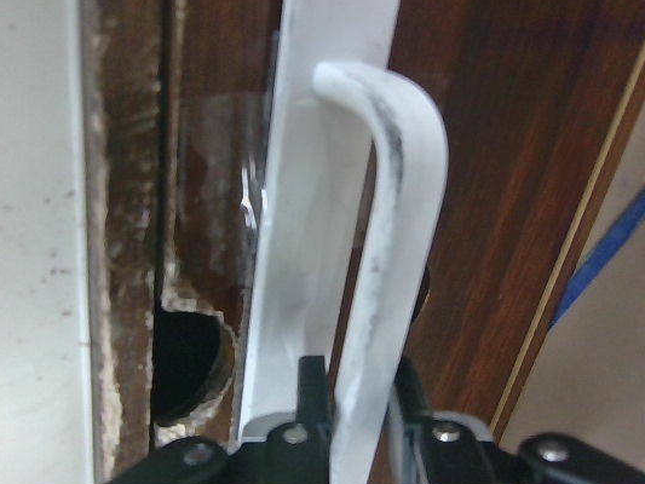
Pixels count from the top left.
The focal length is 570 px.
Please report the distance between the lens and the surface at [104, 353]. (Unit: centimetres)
Maybe 13.1 cm.
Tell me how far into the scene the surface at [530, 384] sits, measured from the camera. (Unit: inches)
Close to 11.1 in.
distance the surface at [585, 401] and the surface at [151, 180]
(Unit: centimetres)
Roughly 22.9 cm.
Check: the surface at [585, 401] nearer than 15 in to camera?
Yes.
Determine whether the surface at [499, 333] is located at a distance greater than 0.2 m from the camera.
Yes.
